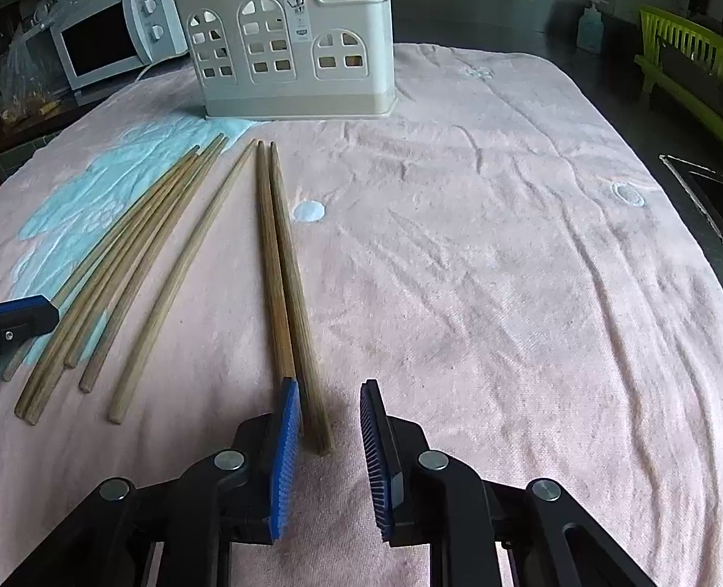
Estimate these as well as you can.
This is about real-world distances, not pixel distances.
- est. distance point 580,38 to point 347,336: 103 cm
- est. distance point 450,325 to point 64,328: 21 cm
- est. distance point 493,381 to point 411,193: 13 cm
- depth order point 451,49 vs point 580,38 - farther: point 580,38
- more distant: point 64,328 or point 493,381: point 64,328
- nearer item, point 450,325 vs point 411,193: point 450,325
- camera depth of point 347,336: 16 cm
